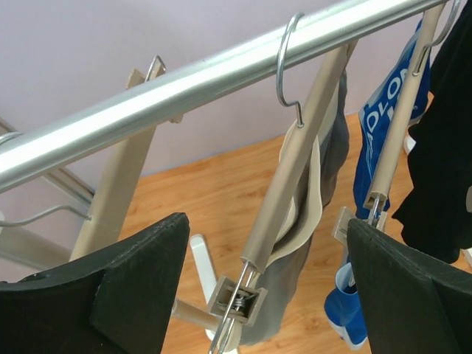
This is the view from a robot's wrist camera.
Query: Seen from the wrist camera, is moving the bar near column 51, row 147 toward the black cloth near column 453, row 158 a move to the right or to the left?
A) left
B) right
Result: B
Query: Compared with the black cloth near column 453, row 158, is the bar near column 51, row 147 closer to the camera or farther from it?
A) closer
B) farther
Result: A
